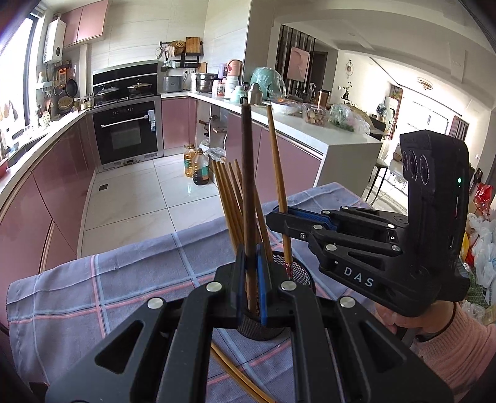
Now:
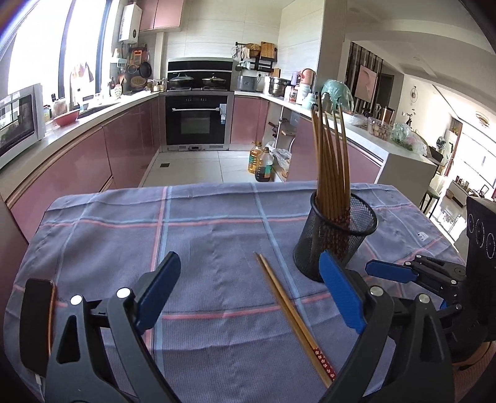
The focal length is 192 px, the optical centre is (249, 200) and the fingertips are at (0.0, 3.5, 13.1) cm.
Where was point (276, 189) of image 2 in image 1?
[201, 236]
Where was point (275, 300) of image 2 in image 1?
[223, 370]
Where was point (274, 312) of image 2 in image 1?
[225, 380]
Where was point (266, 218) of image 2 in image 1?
[196, 277]
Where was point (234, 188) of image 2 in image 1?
[157, 247]
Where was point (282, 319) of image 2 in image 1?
[235, 385]
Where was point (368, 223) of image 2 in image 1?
[304, 283]
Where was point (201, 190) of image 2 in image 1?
[124, 256]
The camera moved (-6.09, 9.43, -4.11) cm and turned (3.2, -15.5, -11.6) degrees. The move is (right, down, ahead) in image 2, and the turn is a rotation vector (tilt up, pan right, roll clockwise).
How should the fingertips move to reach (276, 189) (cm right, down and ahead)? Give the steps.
Match in image 1: (201, 236)
Lens distortion: small
With the camera's turn undone = (201, 236) rotated by (-3.2, 15.5, 11.6) degrees = (246, 241)
Disparity in y = 241 - 189 = 52 px
Pixels from centre = 241 - 200 = 41 px
Depth = (focal length * move down - pixels from centre * move ahead) / disparity = (192 * 9.43 - 41 * (-4.11)) / 52 = (1810.56 - (-168.51)) / 52 = 1979.07 / 52 = 38.1 cm
Right of the camera = (x - centre x) * depth / focal length = (276 - 249) * 38.1 / 192 = 5.4 cm
Down from the camera = (y - centre y) * depth / focal length = (189 - 200) * 38.1 / 192 = -2.2 cm
Offset = (right, down, depth) - fingertips = (5.4, -2.2, 38.1) - (0.0, 3.5, 13.1) = (5.4, -5.7, 25.0) cm
Between the fingers? no
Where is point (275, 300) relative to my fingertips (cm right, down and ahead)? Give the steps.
Match in image 1: (223, 370)
Lens distortion: too large to triangulate
Estimated depth: about 20.2 cm
Right of the camera: about 3.1 cm
Down from the camera: about 11.8 cm
Offset = (right, down, depth) - fingertips = (3.1, 11.8, 20.2) - (0.0, 3.5, 13.1) = (3.1, 8.3, 7.1) cm
Between the fingers? no
